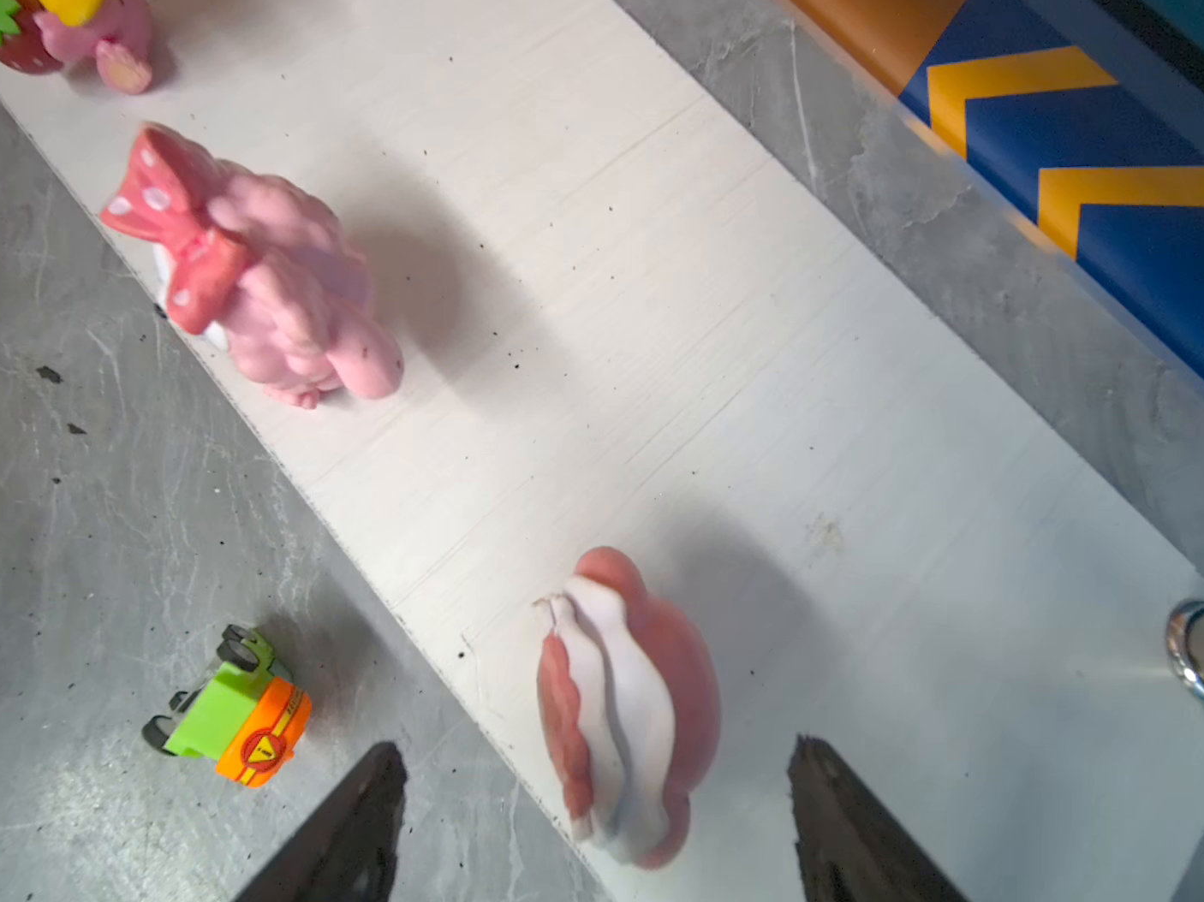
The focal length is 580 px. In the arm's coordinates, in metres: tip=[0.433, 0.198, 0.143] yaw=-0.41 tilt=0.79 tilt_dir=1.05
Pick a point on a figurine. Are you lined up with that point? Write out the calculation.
Figurine: pixel (624, 707)
Spot straight below the gripper: (586, 758)
Offset right in the picture ≈ 0.006 m
Offset up in the picture ≈ 0.008 m
Picture right, in the arm's axes = (cos(yaw), sin(yaw)) = (cos(-0.41), sin(-0.41)) = (0.917, -0.399)
Picture up, in the arm's axes = (-sin(yaw), cos(yaw)) = (0.399, 0.917)
Move = offset right × picture right + offset up × picture up = 0.006 × (0.917, -0.399) + 0.008 × (0.399, 0.917) = (0.009, 0.005) m
New position = tip + move = (0.433, 0.198) + (0.009, 0.005) = (0.442, 0.203) m
Distance to move = √(0.009² + 0.005²) = 0.010 m
Lined up (within 0.02 m)? 0.010 < 0.02, so yes
